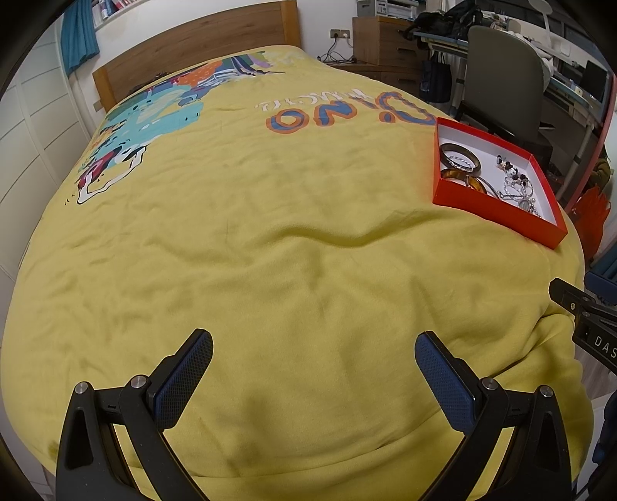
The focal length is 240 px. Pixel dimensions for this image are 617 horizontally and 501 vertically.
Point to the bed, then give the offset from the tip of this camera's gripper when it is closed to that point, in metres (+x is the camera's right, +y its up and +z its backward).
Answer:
(270,231), offset (-0.042, 0.065, -0.096)

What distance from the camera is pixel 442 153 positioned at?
28.9 cm

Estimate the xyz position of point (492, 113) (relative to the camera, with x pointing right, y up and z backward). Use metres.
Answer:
(0.752, 0.630, -0.634)

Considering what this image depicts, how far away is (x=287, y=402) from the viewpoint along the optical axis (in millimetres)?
142

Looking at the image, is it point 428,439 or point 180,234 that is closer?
point 428,439

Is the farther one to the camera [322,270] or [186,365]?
[322,270]

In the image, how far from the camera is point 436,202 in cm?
24.6

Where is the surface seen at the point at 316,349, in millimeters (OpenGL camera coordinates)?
(2, -60, -159)

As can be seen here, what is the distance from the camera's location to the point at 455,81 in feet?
3.726

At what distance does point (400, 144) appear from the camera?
1.039ft

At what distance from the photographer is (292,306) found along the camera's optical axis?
0.179 meters

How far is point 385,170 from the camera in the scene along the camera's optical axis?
0.280 m

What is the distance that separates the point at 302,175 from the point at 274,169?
0.041 m

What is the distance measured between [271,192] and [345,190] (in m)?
0.085

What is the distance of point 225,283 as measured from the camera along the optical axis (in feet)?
0.648

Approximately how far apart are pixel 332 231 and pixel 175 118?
661 millimetres

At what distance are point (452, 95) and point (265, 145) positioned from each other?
5.943 feet

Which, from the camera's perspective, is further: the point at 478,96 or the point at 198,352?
the point at 478,96
